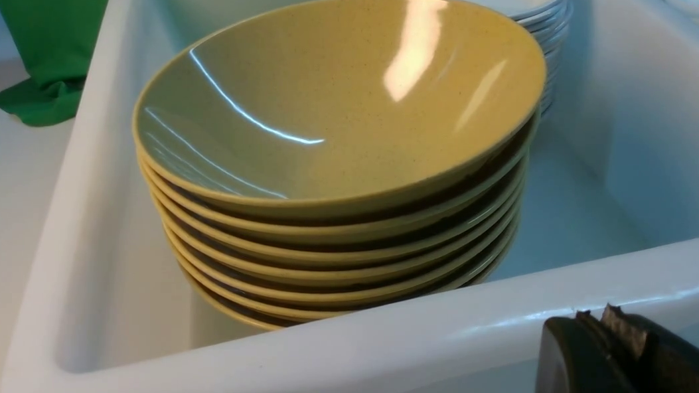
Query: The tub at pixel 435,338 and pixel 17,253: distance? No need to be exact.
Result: 45 centimetres
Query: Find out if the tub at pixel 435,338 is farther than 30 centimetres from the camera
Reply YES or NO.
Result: NO
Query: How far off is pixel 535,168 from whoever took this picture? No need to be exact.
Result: 51 centimetres
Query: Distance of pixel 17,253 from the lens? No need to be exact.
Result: 53 centimetres
